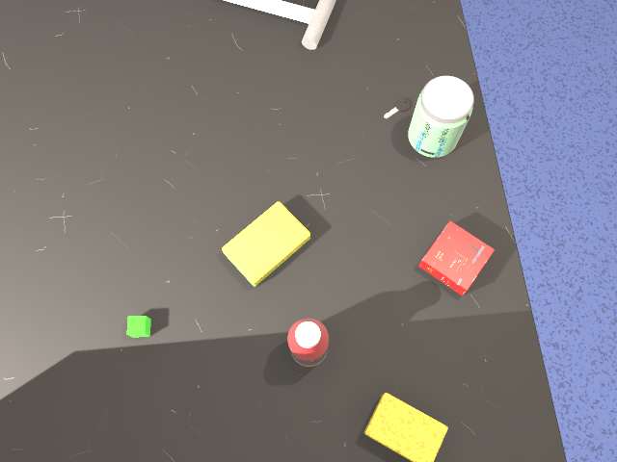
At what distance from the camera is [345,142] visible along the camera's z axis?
86.3cm

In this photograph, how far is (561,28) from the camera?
6.051ft

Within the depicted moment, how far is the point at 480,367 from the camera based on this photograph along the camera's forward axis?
742 mm

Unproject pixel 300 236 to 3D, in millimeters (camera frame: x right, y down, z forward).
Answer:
(-12, 8, 783)

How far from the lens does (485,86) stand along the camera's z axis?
1770 millimetres

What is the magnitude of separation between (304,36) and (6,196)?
0.53m

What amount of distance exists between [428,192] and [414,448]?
1.197ft

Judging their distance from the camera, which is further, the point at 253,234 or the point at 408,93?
the point at 408,93

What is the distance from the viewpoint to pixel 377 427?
26.95 inches

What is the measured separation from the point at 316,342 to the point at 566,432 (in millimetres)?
1072

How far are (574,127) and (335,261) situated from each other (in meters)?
1.26

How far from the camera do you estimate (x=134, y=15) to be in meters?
0.95

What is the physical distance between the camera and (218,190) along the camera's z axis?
837mm

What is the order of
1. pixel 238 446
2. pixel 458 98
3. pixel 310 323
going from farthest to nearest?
pixel 458 98, pixel 238 446, pixel 310 323

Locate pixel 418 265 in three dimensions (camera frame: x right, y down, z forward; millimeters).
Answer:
(158, 49, 787)

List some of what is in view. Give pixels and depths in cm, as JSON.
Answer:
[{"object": "key", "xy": [398, 107], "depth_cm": 88.0}, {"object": "block", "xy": [139, 326], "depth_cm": 74.2}]

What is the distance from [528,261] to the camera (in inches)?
61.64

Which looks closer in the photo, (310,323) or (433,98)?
(310,323)
